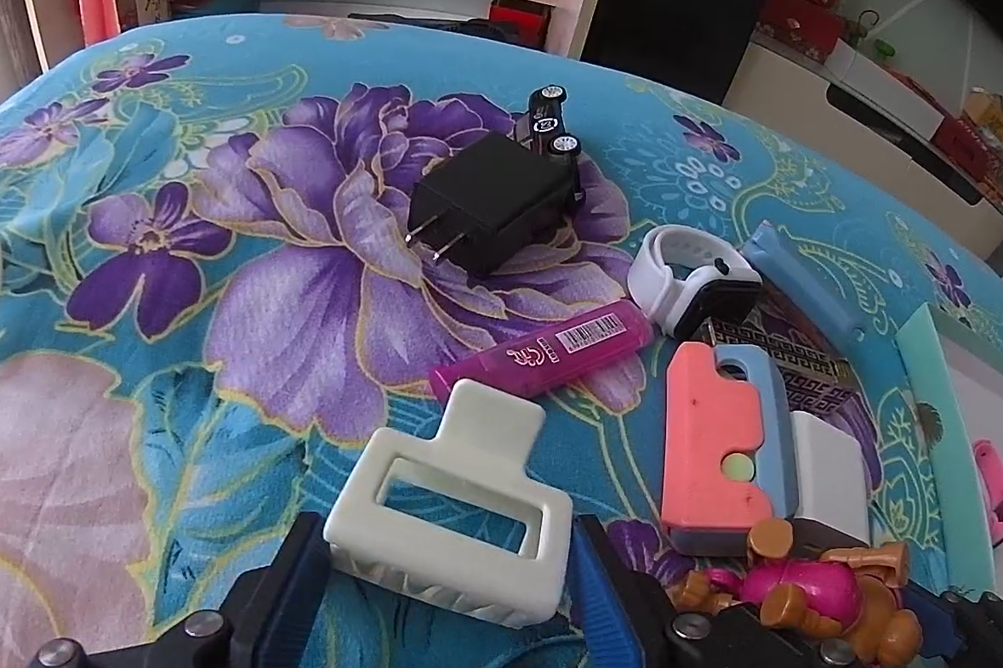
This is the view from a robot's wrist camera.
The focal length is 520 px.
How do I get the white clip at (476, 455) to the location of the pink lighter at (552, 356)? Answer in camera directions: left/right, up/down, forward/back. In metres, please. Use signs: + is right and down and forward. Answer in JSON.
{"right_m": 0.026, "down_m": -0.026, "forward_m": 0.033}
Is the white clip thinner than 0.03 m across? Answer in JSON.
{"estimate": false}
